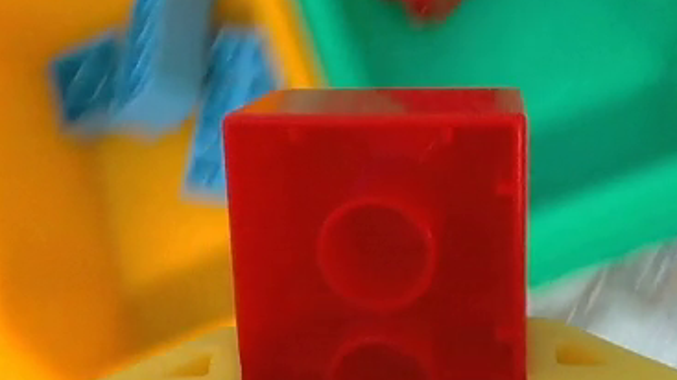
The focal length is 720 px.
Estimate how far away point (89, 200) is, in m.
0.276
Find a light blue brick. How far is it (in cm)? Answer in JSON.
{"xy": [165, 48], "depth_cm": 25.7}
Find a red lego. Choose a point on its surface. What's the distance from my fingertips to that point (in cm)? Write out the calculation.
Where the fingertips would meet: pixel (383, 364), depth ≈ 9.3 cm
Red lego: pixel (379, 201), depth ≈ 6.6 cm
Ahead = object depth - fingertip depth = 6.6 - 9.3 = -2.7 cm
Right of the fingertips ≈ -0.1 cm
Down from the fingertips ≈ -2.5 cm
Straight-line distance = √(ahead² + right² + down²) = √((-2.7)² + (-0.1)² + (-2.5)²) = 3.7 cm
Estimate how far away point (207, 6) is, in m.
0.278
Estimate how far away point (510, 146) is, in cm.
6.5
